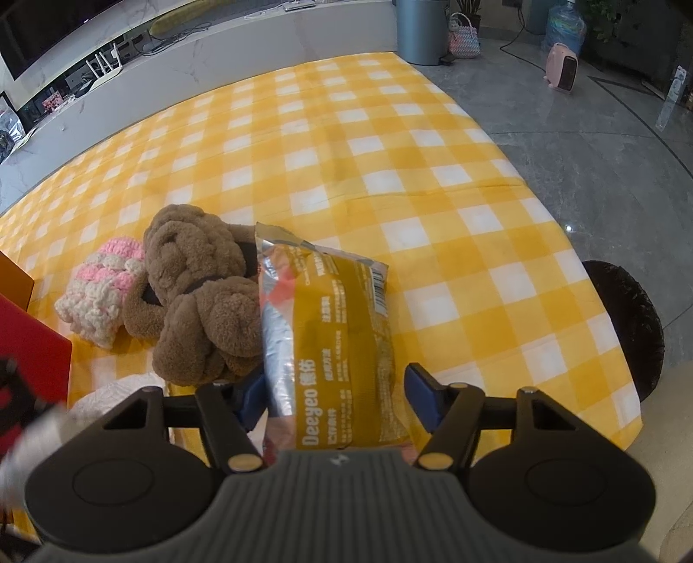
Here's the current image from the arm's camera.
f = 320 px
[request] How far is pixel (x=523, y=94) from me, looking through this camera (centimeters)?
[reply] 105 cm.
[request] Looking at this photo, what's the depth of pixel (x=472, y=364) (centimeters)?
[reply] 17 cm.
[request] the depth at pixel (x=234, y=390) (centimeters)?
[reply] 9 cm.
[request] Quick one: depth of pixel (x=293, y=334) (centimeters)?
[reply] 11 cm.
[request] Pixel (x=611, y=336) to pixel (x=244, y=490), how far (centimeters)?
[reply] 23 cm.
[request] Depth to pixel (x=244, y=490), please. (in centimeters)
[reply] 5 cm.
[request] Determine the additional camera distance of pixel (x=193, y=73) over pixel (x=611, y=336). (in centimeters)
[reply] 99 cm.
